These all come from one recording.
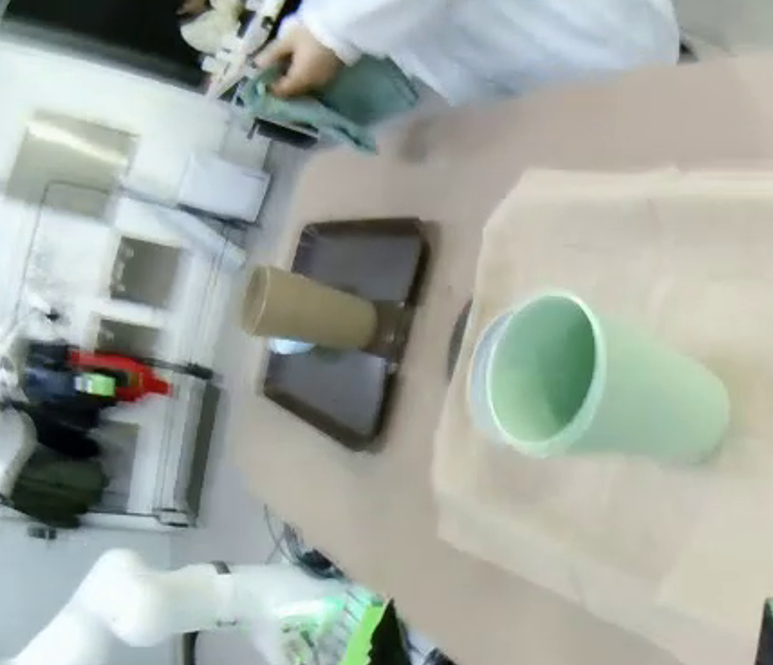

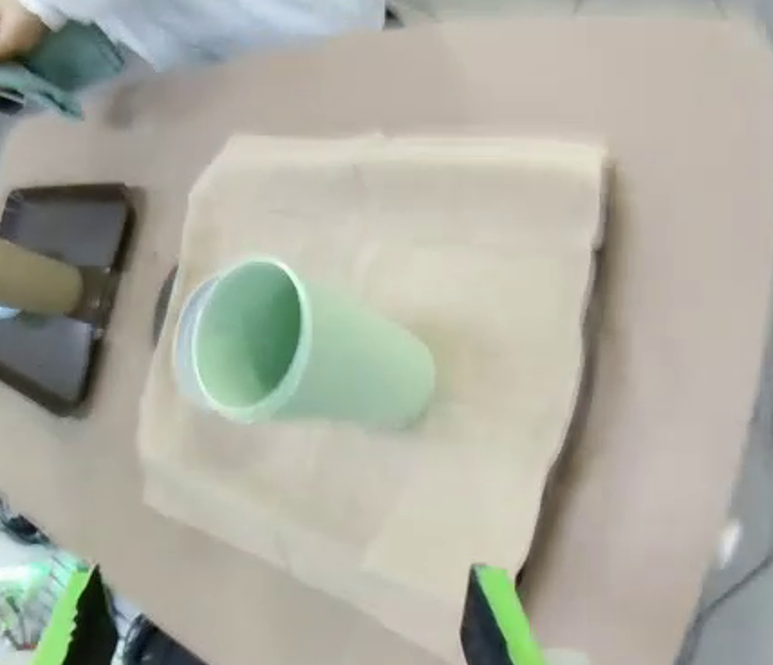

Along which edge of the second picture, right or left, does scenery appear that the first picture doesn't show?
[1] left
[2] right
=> 2
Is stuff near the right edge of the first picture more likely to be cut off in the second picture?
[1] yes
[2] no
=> 2
